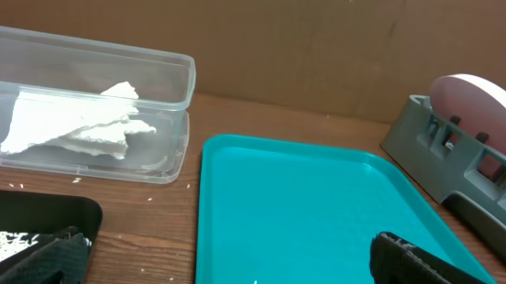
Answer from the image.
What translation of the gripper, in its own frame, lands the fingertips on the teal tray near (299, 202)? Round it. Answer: right 9 centimeters, down 16 centimeters, forward 23 centimeters
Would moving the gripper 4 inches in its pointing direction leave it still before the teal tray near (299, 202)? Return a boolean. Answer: true
